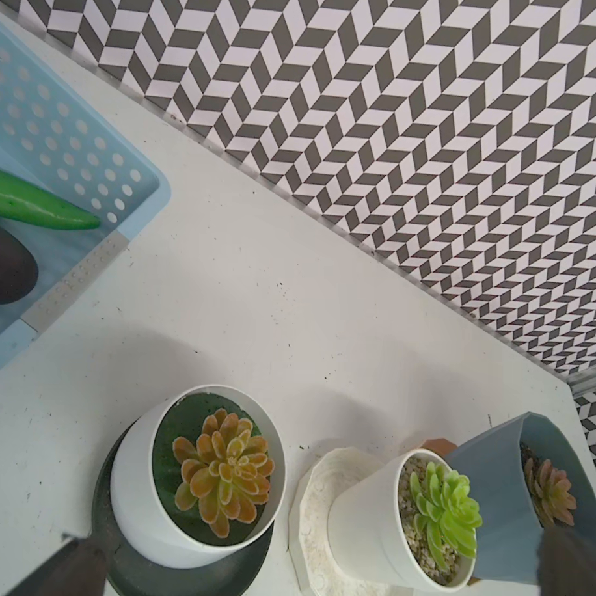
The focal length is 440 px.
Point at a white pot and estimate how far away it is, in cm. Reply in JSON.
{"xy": [371, 551], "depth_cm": 32.6}
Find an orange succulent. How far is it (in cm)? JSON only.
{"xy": [224, 466], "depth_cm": 25.2}
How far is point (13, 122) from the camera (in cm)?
33.2
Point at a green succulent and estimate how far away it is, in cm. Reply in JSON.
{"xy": [445, 521], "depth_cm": 32.0}
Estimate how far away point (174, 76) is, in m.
0.458
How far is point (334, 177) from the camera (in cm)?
55.5
